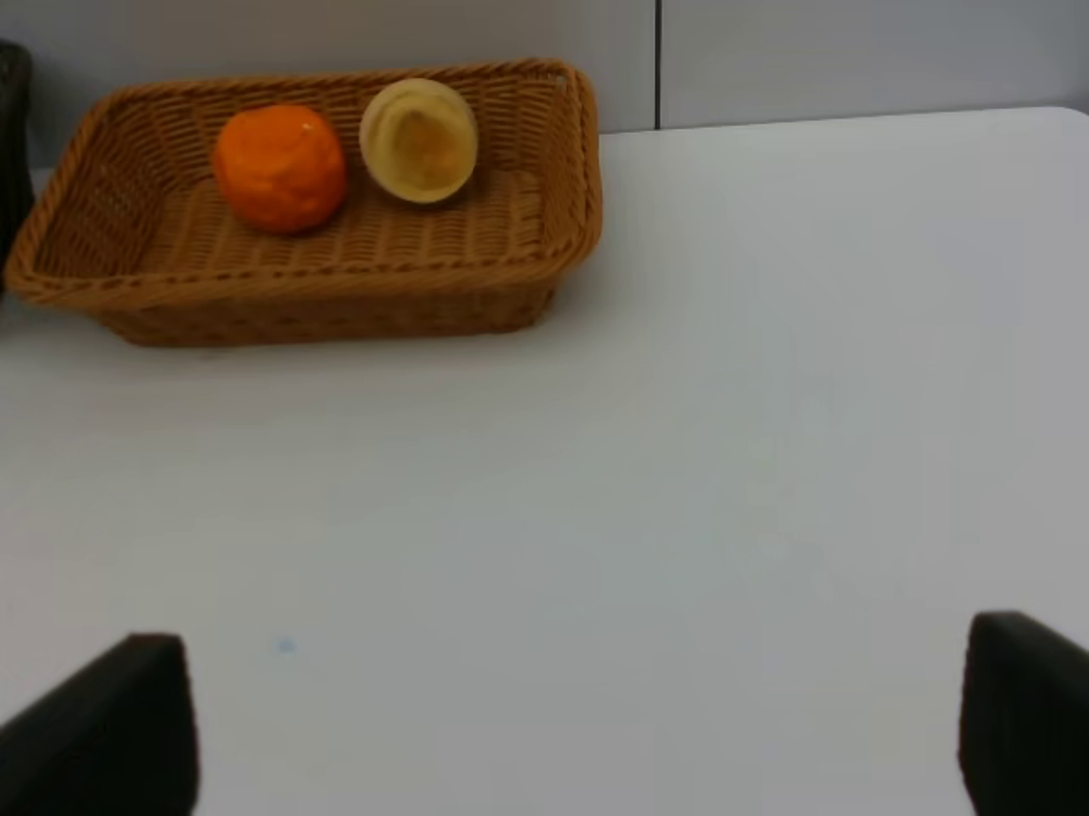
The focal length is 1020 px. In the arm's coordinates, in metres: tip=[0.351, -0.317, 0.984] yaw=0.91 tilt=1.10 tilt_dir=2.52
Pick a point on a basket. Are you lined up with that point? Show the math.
Basket: pixel (307, 300)
Going straight down, the gripper lands: below the image
Offset right in the image ≈ -0.135 m
Offset up in the image ≈ 0.309 m
Image right, in the arm's axes = (cos(yaw), sin(yaw)) = (cos(0.91), sin(0.91)) = (0.614, 0.790)
Image up, in the arm's axes = (-sin(yaw), cos(yaw)) = (-0.790, 0.614)
Move = offset right × image right + offset up × image up = -0.135 × (0.614, 0.790) + 0.309 × (-0.790, 0.614) = (-0.327, 0.083) m
Goal = tip + move = (0.351, -0.317) + (-0.327, 0.083) = (0.024, -0.234) m
Length of the move = √((-0.327)² + 0.083²) = 0.337 m
Lined up (within 0.02 m)? 0.337 ≥ 0.02, so no
